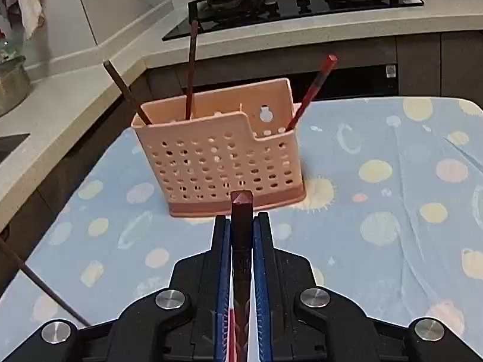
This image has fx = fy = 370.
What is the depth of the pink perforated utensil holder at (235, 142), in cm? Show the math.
Actual size ~ 17.7 cm
Edges: (151, 164), (296, 139)
Apparent size = sqrt((296 - 151)**2 + (164 - 139)**2) = 147 px
Depth = focal length * actual size / apparent size = 370 * 17.7 / 147 = 44.6 cm
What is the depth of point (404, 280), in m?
0.33
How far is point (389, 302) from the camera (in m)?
0.31
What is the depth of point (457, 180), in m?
0.42
